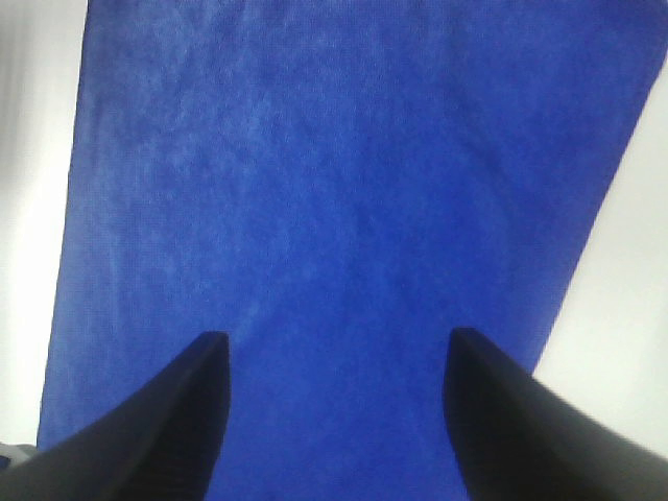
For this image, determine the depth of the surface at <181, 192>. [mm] The depth is 335 millimeters.
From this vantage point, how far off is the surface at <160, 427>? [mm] The depth is 78 millimeters.
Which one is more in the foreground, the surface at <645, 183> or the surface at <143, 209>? The surface at <645, 183> is closest.
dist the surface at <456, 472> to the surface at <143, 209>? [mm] Roughly 251 millimeters.
